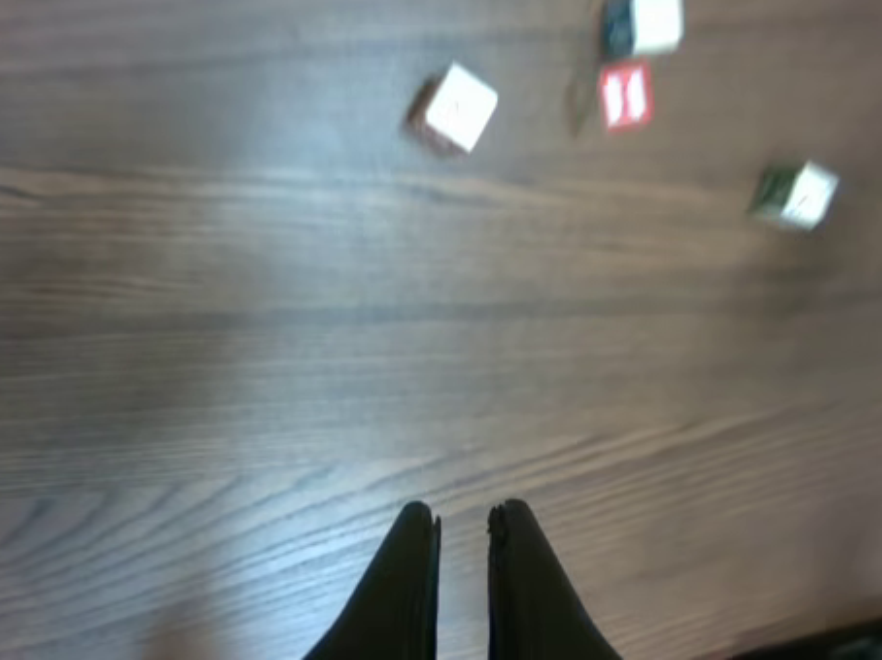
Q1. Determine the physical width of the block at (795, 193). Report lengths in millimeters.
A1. Roughly 43 mm.

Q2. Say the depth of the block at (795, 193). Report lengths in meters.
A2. It's about 0.399 m away.

